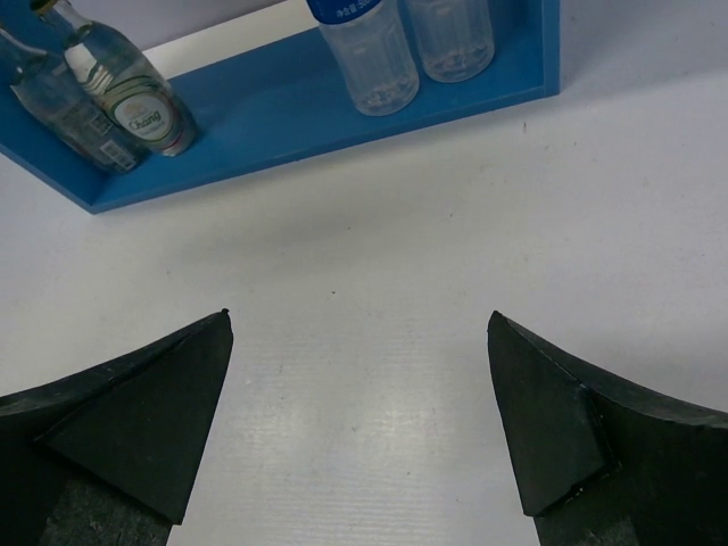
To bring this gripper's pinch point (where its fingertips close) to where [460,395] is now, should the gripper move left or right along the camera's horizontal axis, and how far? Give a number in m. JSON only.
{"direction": "right", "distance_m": 0.060}

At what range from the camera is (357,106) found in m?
0.413

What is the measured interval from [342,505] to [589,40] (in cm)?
41.8

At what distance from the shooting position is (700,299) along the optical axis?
0.854 ft

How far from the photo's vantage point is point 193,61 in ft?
1.994

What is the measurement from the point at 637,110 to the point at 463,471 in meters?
0.291

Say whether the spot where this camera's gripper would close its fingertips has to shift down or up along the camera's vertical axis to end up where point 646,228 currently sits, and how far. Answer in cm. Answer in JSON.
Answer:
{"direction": "up", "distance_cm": 4.7}

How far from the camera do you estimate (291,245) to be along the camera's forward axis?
38.8 cm

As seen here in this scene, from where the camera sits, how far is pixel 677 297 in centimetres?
26.5

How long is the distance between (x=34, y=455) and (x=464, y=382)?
24.7 centimetres

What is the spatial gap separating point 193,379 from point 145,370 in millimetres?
26

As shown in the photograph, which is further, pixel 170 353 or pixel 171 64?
pixel 171 64

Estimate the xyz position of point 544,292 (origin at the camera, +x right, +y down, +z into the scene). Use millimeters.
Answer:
(112, 15, 293)

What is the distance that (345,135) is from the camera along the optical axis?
41.7 centimetres

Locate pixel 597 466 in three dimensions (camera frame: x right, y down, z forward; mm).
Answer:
(37, 33, 73)

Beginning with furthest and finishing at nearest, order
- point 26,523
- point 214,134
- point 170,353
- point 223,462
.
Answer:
point 214,134, point 223,462, point 170,353, point 26,523

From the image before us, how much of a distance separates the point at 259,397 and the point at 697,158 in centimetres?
35.0

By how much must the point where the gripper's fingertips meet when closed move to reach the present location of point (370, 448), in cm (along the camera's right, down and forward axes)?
(0.3, 9.5, 13.4)

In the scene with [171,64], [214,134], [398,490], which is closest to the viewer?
[398,490]

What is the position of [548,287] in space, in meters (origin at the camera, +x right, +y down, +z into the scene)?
(0.116, 0.011, 0.294)

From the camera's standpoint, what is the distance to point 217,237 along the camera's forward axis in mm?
424

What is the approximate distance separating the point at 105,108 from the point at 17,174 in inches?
12.03

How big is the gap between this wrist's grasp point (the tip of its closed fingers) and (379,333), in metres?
0.172

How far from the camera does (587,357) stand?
266 millimetres

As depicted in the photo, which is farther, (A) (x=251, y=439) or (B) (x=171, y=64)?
(B) (x=171, y=64)

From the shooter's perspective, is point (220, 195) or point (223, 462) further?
point (220, 195)

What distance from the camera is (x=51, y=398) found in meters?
0.077
